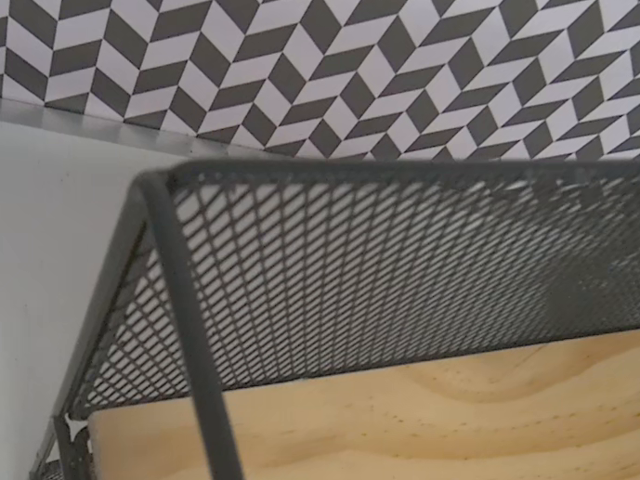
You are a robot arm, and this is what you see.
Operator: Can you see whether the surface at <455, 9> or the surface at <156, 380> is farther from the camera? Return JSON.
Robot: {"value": "surface at <455, 9>"}
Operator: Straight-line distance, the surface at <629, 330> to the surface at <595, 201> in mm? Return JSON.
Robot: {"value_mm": 130}
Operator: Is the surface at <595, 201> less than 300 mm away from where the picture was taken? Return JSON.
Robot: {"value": true}
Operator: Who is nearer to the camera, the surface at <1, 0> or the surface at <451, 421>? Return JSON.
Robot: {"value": "surface at <451, 421>"}
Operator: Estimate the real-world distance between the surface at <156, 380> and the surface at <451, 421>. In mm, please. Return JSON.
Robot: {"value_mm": 100}
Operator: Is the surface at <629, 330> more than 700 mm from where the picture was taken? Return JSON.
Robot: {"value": false}
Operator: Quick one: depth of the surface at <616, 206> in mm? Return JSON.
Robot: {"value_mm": 157}
